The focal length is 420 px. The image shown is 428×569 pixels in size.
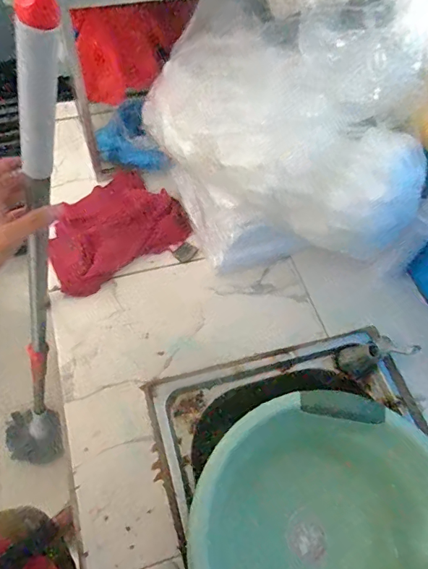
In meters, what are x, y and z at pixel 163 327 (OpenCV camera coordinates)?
(-0.079, 0.068, 0.662)

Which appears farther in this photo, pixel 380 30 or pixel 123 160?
pixel 123 160

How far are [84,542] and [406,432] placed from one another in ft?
1.439

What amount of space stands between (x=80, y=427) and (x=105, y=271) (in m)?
0.253

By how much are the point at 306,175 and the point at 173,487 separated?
0.423m

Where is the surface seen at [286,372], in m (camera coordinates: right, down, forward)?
(0.112, 0.137, 0.656)

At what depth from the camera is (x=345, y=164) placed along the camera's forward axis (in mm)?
488

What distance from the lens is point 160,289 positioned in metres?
0.696

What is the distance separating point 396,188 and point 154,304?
15.20 inches

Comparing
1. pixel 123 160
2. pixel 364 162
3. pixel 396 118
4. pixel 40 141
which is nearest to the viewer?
pixel 40 141

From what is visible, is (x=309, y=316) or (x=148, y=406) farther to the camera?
(x=309, y=316)

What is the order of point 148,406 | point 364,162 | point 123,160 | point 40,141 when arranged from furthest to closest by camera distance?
point 123,160 > point 148,406 > point 364,162 > point 40,141

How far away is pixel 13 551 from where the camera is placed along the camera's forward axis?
51.6 cm

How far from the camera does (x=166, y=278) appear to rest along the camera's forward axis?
707mm

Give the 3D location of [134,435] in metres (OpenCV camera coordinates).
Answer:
(-0.108, 0.206, 0.571)

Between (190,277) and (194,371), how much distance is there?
0.536 ft

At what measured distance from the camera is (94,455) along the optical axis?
0.557 metres

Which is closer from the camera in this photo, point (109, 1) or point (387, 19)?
point (387, 19)

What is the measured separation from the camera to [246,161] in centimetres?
50.6

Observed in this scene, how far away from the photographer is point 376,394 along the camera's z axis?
2.111 feet

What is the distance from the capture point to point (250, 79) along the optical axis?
1.571 feet

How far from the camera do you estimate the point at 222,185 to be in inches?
23.03

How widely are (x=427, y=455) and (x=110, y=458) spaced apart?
1.397 feet
